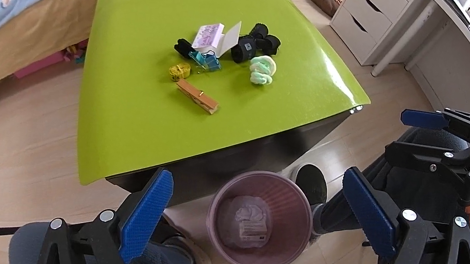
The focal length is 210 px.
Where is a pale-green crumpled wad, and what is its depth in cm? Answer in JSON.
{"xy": [262, 70], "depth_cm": 28.1}
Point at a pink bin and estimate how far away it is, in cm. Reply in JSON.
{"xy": [260, 218], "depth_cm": 52.4}
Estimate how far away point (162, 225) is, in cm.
42.9
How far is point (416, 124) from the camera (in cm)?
18.7
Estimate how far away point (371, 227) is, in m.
0.07
